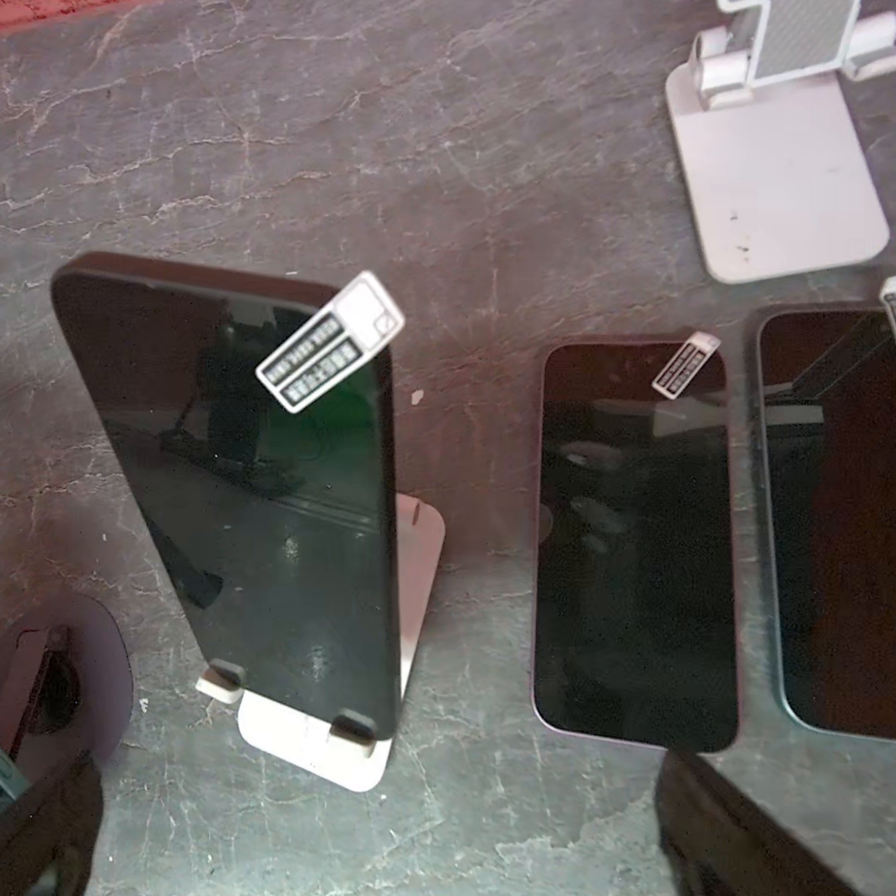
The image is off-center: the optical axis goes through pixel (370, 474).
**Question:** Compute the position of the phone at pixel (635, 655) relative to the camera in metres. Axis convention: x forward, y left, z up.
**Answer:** (0.211, -0.099, -0.066)

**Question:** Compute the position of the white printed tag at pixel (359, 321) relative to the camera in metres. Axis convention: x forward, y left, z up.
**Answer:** (0.089, 0.001, 0.021)

